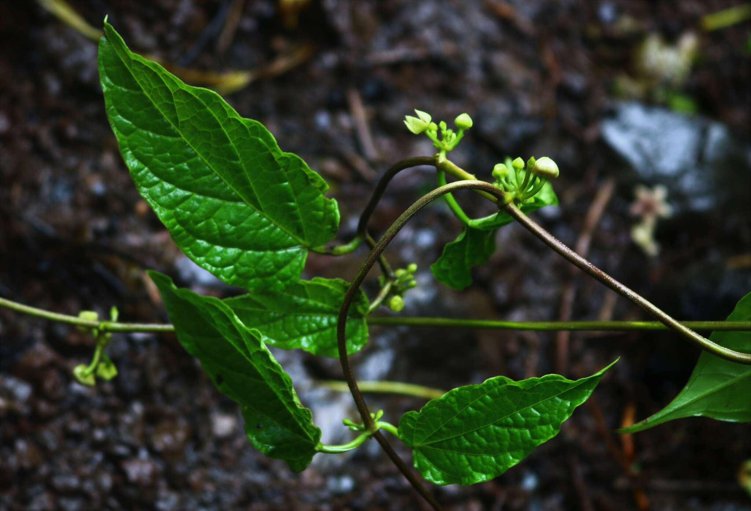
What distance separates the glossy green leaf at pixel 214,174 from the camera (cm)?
Estimated at 16.4 centimetres.
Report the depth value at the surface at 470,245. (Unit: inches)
That's 7.3 inches.
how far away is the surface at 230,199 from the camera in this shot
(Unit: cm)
Roughly 16.7 centimetres.
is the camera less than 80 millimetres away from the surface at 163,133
No.
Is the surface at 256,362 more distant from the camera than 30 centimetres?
No.
